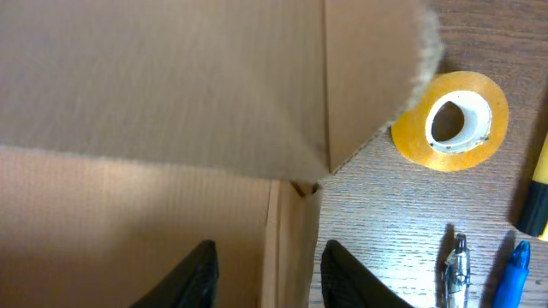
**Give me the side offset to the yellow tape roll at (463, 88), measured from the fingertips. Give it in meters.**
right: 0.100

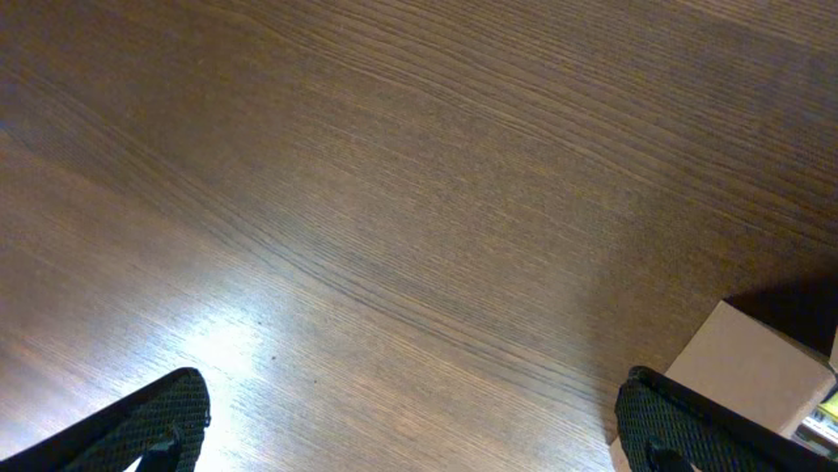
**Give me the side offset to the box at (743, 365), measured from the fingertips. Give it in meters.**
right: 0.176

